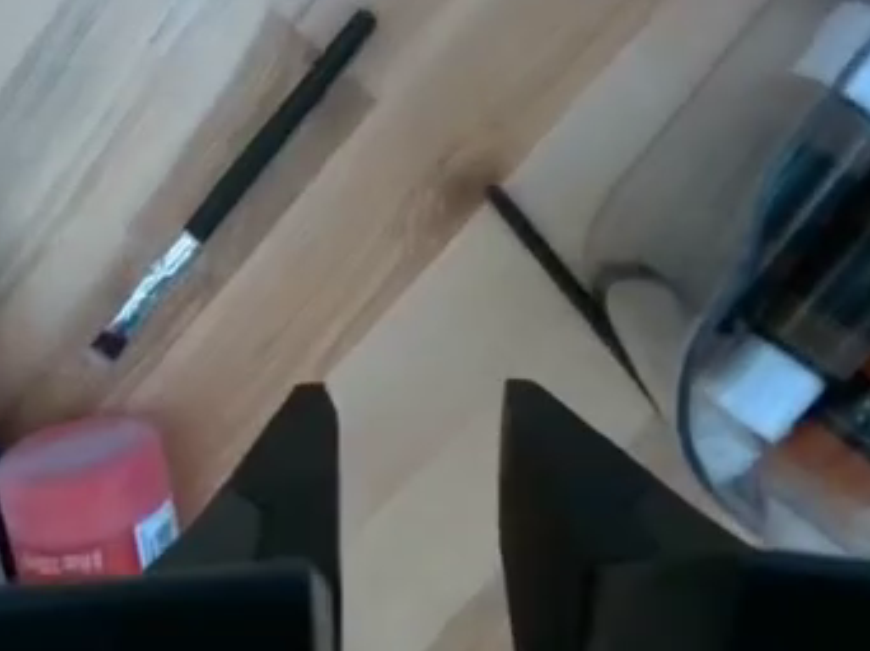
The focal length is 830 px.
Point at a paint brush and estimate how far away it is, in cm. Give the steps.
Position in the image: (301, 102)
Edges: (100, 354), (369, 13)
Span in the image = sqrt((369 - 100)**2 + (354 - 13)**2) = 434 px
True span ~ 13.1 cm
Distance = focal length * true span / span in the image = 830 * 13.1 / 434 = 25.1 cm
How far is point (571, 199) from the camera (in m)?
0.24
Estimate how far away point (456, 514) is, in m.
0.27
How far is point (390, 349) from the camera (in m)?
0.26
